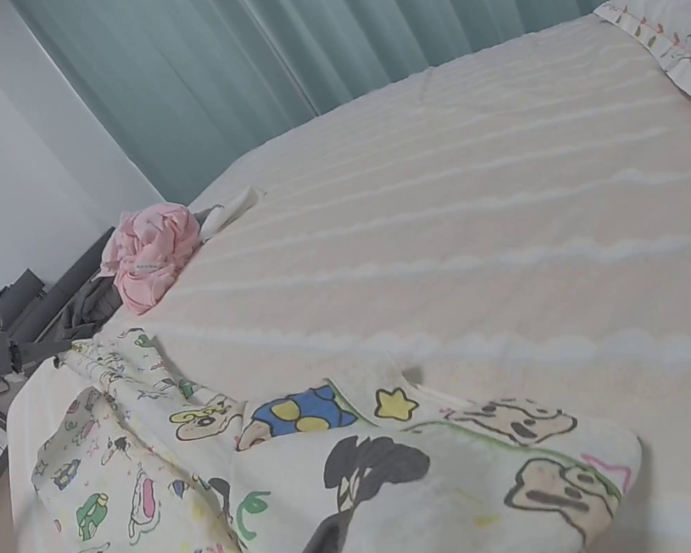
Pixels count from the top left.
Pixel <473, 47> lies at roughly 117 cm from the camera.
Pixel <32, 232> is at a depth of 203 cm.
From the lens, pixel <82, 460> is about 30 cm away.
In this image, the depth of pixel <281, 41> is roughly 144 cm.
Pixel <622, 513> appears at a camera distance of 9 cm.
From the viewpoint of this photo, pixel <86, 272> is 216 cm away.
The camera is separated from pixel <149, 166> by 235 cm.
